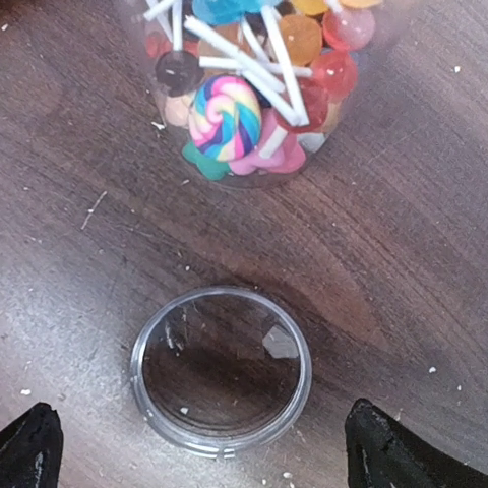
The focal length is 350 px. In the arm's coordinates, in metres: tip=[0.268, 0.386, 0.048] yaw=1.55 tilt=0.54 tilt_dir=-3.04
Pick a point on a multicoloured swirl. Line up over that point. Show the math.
Multicoloured swirl: pixel (226, 111)
Going straight down, the gripper lands at: (208, 391)
Gap right in the picture: about 0.009 m
Gap up in the picture: about 0.089 m
Picture right, in the arm's axes = (cos(yaw), sin(yaw)) = (cos(1.55), sin(1.55)) = (0.021, 1.000)
Picture up, in the arm's axes = (-sin(yaw), cos(yaw)) = (-1.000, 0.021)
Move = gap right * picture right + gap up * picture up = 0.009 * (0.021, 1.000) + 0.089 * (-1.000, 0.021) = (-0.089, 0.011) m
Goal = tip + move = (0.268, 0.386) + (-0.089, 0.011) = (0.179, 0.397) m
Distance to move = sqrt((-0.089)^2 + 0.011^2) = 0.090 m
Lined up before the move (within 0.02 m)? 0.090 >= 0.02, so no
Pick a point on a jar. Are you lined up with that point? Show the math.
Jar: pixel (255, 78)
Going straight down, the gripper lands at: (208, 391)
Gap right in the picture: about 0.017 m
Gap up in the picture: about 0.092 m
Picture right, in the arm's axes = (cos(yaw), sin(yaw)) = (cos(1.55), sin(1.55)) = (0.021, 1.000)
Picture up, in the arm's axes = (-sin(yaw), cos(yaw)) = (-1.000, 0.021)
Move = gap right * picture right + gap up * picture up = 0.017 * (0.021, 1.000) + 0.092 * (-1.000, 0.021) = (-0.092, 0.019) m
Goal = tip + move = (0.268, 0.386) + (-0.092, 0.019) = (0.176, 0.405) m
Distance to move = sqrt((-0.092)^2 + 0.019^2) = 0.094 m
Lined up (within 0.02 m)? 0.094 >= 0.02, so no
